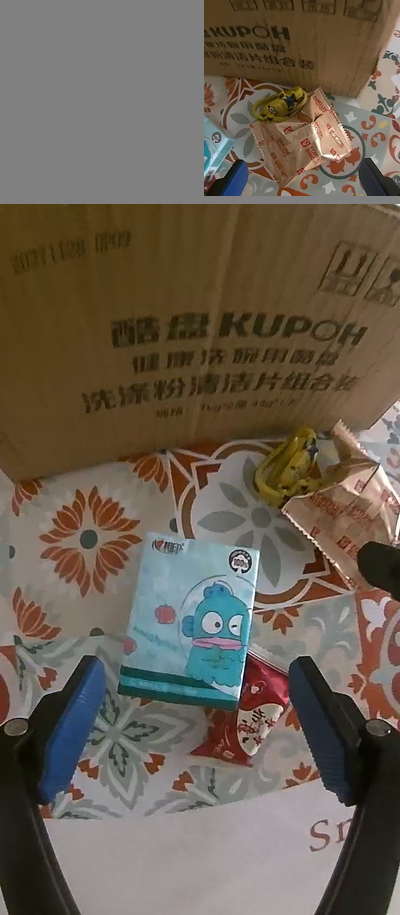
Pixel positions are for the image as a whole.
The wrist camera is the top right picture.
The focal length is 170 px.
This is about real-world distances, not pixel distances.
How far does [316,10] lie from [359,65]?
5.3 centimetres

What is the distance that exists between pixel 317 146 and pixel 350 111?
0.061 metres

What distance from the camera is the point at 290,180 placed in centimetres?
13.2

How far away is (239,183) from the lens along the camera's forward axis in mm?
92

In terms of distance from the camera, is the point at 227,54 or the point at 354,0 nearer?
the point at 354,0

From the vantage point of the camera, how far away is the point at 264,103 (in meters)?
0.173

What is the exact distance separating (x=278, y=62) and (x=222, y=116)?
100 mm

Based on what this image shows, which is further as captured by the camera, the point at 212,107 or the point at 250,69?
the point at 212,107

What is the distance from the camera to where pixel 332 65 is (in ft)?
0.409

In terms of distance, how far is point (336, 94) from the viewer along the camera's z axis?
0.178m

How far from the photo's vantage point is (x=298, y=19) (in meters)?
0.088

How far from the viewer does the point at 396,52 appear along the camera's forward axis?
0.197 meters

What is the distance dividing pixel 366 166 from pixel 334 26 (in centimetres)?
8.7

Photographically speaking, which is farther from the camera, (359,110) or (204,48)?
(359,110)

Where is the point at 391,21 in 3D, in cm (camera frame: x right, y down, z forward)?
(4.5, -4.0, 7.1)

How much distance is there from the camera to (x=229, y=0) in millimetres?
80

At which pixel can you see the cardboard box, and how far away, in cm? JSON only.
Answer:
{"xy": [289, 17], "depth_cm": 8.8}

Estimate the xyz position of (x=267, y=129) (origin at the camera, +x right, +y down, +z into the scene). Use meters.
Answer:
(-0.030, 0.027, 0.143)

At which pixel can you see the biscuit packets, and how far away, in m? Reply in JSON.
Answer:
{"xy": [300, 143], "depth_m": 0.131}
